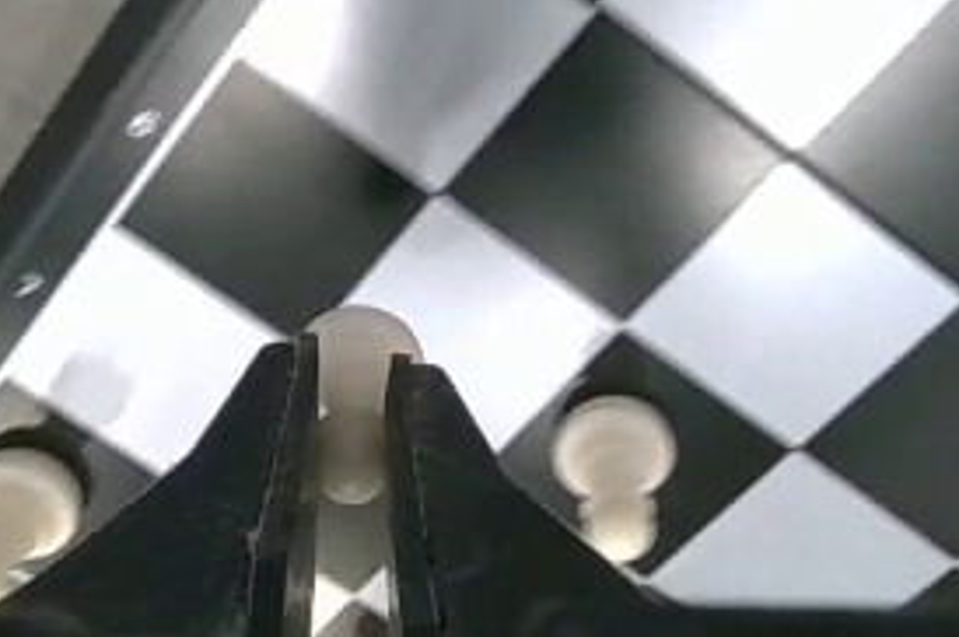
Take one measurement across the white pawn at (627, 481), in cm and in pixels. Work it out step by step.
Physical span ≈ 1.4 cm
Edges: (561, 481), (663, 481)
Span in pixels = 663 − 561 = 102 px
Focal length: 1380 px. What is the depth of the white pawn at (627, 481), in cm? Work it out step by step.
Depth = focal length × physical span ÷ span in pixels = 1380 × 1.4 ÷ 102 = 18.9 cm
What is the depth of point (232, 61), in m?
0.174
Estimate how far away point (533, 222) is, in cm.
17.9
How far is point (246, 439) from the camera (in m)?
0.115
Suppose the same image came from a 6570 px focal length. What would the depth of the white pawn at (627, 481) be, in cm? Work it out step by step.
Depth = focal length × physical span ÷ span in pixels = 6570 × 1.4 ÷ 102 = 90.2 cm
